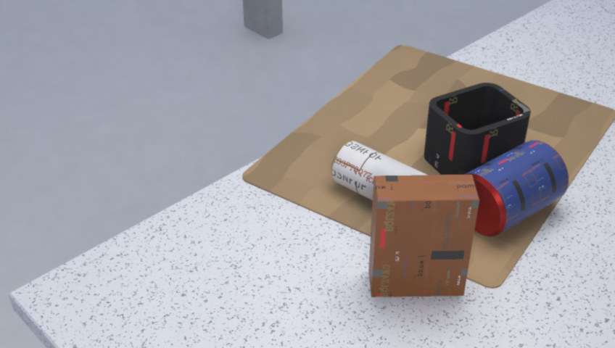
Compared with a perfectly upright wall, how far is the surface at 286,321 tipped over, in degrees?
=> 90 deg
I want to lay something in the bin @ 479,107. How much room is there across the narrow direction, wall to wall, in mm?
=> 70 millimetres
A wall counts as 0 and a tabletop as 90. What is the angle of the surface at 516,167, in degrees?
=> 79 deg
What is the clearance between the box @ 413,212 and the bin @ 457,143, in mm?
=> 140 millimetres
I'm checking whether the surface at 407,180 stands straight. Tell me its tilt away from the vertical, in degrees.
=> 90 deg
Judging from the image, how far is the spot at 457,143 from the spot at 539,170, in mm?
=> 99 millimetres
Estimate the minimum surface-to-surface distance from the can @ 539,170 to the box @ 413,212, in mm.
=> 55 millimetres
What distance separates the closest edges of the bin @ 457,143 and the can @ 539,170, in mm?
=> 12 millimetres
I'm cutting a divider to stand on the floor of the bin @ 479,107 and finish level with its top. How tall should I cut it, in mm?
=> 70 millimetres
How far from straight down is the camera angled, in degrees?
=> 52 deg
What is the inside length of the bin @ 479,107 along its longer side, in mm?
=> 86 millimetres
